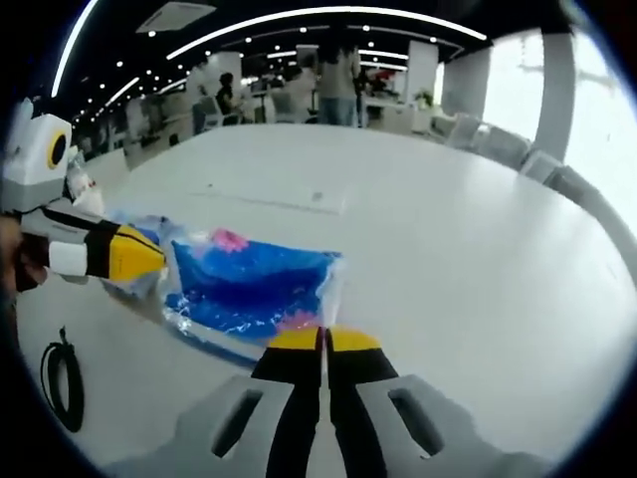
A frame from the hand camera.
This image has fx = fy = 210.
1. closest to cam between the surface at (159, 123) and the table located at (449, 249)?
the table located at (449, 249)
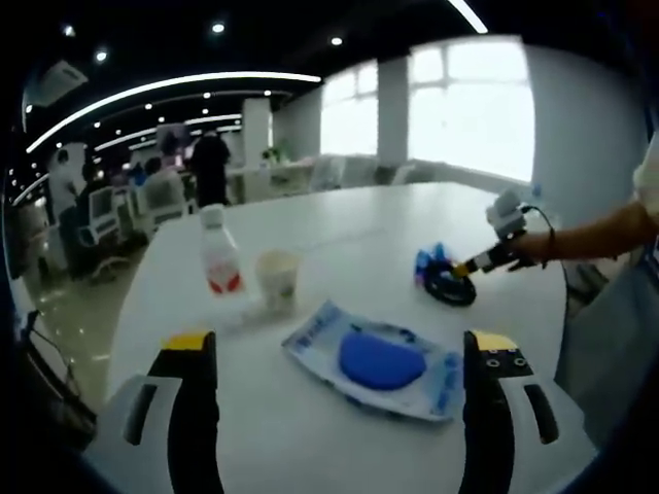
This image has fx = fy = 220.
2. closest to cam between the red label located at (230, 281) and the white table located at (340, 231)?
the red label
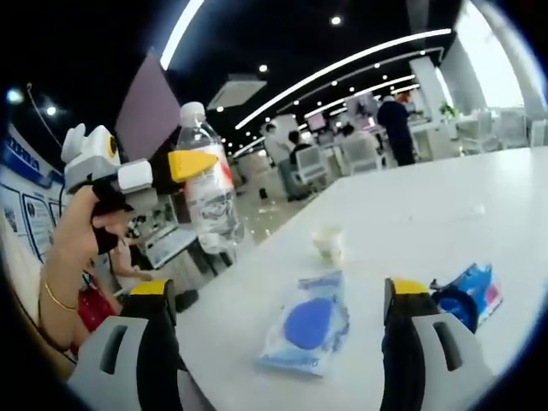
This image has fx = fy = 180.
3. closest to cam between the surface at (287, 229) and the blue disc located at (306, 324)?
the blue disc located at (306, 324)
